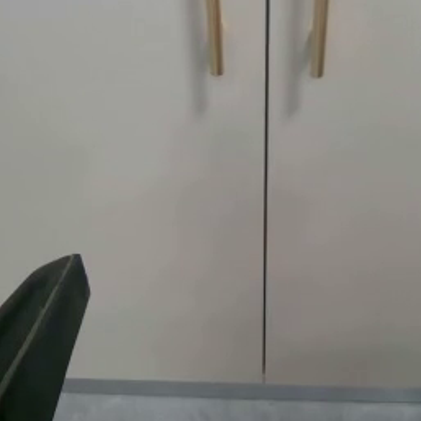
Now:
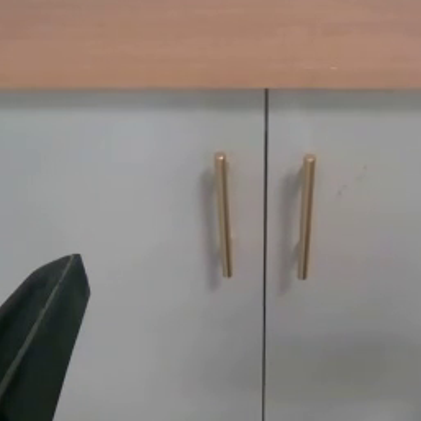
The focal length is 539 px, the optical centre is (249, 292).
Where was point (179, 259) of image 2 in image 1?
[154, 63]
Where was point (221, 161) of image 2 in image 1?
out of view
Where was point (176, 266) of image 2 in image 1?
[150, 75]
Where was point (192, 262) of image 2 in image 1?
[171, 68]
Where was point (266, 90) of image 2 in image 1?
out of view
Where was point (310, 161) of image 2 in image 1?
out of view
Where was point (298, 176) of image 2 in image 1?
out of view
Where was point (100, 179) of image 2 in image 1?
out of view
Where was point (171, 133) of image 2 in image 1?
out of view
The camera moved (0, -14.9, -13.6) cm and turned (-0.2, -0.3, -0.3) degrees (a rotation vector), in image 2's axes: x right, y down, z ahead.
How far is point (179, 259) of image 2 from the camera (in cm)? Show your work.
In image 1: (154, 63)
Lens distortion: small
With the camera's turn undone = (154, 63) rotated by (0.2, 0.3, 0.3) degrees = (158, 60)
Shift in y = 60 - 259 = -199 px
Pixels from centre = 60 - 292 = -232 px
Depth = (focal length * move down - pixels from centre * move ahead) / shift = (539 * (-14.9) - (-232) * (-13.6)) / (-199) = (-8031.1 - 3155.2) / (-199) = -11186.3 / (-199) = 56.2 cm
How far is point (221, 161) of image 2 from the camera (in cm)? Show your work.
In image 1: out of view, so can't triangulate
Depth ~ 44.5 cm
